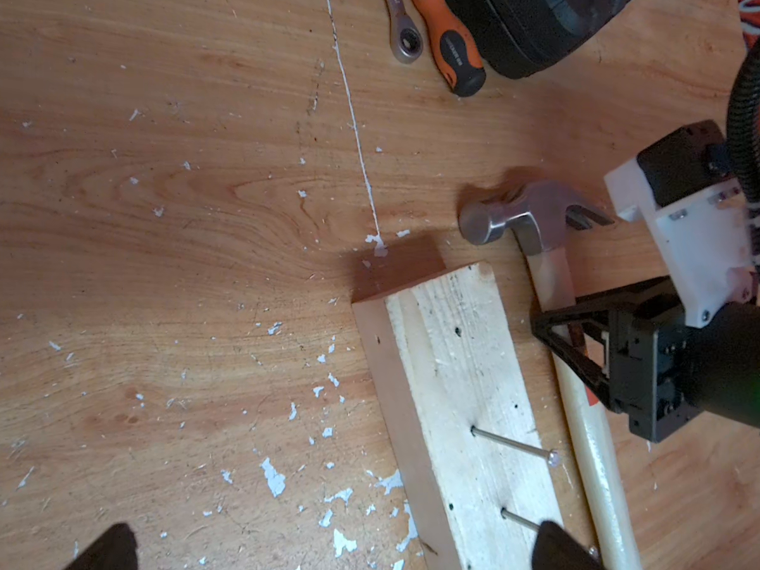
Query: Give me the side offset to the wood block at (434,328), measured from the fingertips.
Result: It's 5.5 cm to the right.
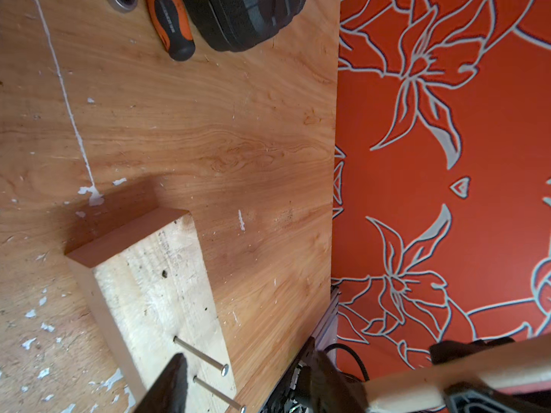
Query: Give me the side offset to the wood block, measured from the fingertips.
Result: It's 7.2 cm to the left.
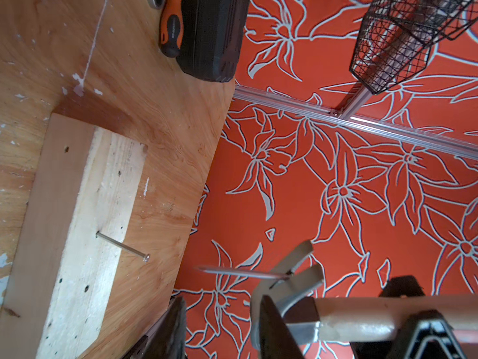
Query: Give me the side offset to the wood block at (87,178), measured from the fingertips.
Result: It's 9.8 cm to the left.
